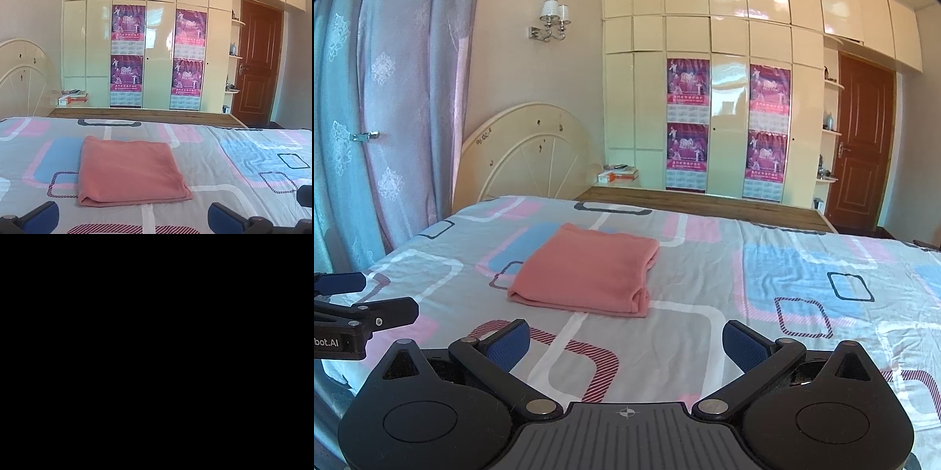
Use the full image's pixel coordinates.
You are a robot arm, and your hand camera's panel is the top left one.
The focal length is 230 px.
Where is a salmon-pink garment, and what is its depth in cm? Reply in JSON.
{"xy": [130, 172], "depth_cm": 56.5}
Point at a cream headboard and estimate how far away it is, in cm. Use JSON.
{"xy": [16, 79], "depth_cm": 137.5}
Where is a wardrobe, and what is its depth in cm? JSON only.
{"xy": [158, 48], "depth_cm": 251.8}
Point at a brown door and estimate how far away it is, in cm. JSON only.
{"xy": [257, 63], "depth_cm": 302.8}
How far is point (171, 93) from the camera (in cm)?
275.7
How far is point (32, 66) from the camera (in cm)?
160.8
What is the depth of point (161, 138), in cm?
79.3
